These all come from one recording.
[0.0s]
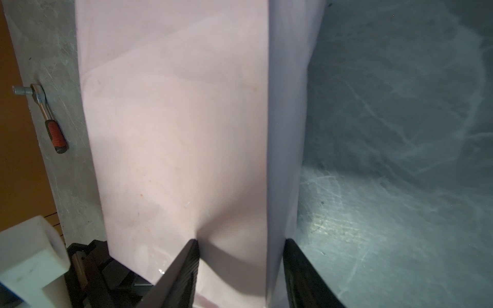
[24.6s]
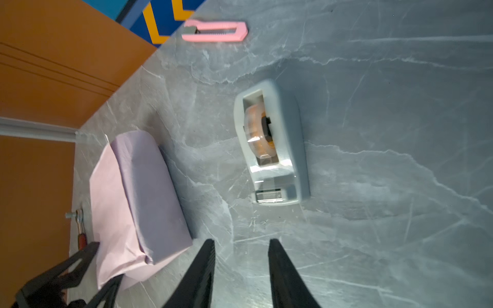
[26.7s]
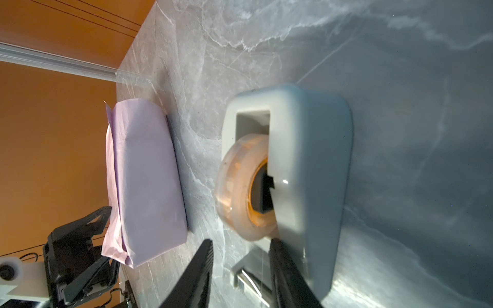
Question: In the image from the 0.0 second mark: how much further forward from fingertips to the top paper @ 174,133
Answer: About 0.013 metres.

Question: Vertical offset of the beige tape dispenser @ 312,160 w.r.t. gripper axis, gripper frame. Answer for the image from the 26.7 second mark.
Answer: I'd say 0.051 metres up.

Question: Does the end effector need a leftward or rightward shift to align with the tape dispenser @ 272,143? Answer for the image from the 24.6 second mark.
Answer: The tape dispenser @ 272,143? right.

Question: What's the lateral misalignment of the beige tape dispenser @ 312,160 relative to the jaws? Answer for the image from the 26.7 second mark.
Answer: Just about 0.031 metres right.

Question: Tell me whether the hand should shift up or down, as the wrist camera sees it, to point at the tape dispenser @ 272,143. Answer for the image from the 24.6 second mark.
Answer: Direction: up.

